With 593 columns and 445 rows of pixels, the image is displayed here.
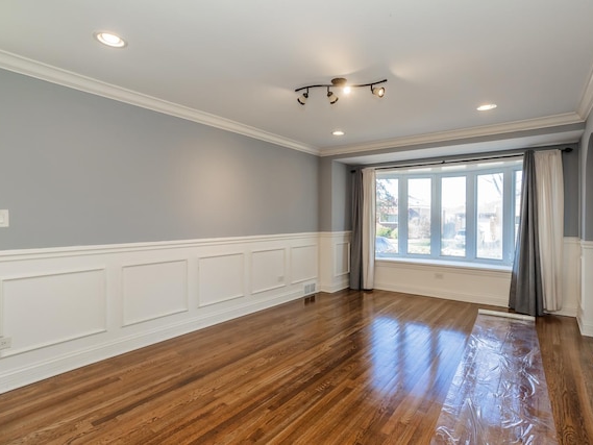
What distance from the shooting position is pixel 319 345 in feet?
11.2

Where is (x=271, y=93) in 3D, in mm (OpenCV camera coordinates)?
(-233, -1210, 3174)

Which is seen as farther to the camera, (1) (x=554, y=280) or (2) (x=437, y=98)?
(1) (x=554, y=280)

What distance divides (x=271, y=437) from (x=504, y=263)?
488 centimetres

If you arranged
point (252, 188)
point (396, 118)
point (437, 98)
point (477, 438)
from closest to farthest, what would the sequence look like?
point (477, 438) → point (437, 98) → point (396, 118) → point (252, 188)

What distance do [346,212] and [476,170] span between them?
2.31m

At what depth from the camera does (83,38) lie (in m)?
2.27

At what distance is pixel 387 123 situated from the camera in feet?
13.5

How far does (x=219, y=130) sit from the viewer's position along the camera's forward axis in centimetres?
412

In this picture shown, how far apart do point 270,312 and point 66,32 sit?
3.59 metres

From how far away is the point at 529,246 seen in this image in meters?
4.42

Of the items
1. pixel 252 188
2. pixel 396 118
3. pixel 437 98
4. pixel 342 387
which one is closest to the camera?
pixel 342 387

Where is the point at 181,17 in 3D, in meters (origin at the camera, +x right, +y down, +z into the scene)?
(-0.68, -1.21, 2.02)

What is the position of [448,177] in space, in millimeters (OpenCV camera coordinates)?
(2722, -800, 5969)

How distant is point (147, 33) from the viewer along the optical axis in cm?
220

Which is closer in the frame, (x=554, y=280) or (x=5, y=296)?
(x=5, y=296)

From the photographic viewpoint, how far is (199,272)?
12.9 feet

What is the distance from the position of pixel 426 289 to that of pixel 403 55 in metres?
4.16

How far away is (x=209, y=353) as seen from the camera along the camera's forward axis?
3.22 m

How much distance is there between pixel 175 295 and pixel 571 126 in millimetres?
4788

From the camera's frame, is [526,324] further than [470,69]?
Yes

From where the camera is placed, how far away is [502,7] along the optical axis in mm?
1842

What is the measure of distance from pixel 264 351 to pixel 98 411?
1.40 metres
